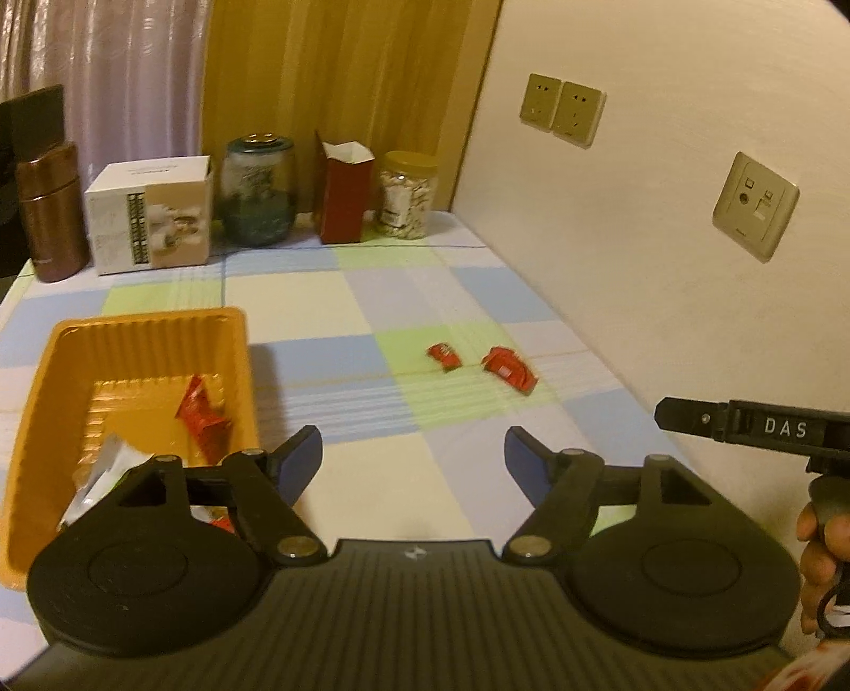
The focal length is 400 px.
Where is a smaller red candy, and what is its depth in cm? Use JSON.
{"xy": [444, 353], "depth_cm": 44.4}
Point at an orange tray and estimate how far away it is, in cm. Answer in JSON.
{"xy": [119, 375], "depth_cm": 32.8}
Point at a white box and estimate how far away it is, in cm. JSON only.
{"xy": [149, 212], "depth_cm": 43.4}
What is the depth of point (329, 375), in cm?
40.7
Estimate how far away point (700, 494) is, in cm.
6.7
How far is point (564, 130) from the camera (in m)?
0.510
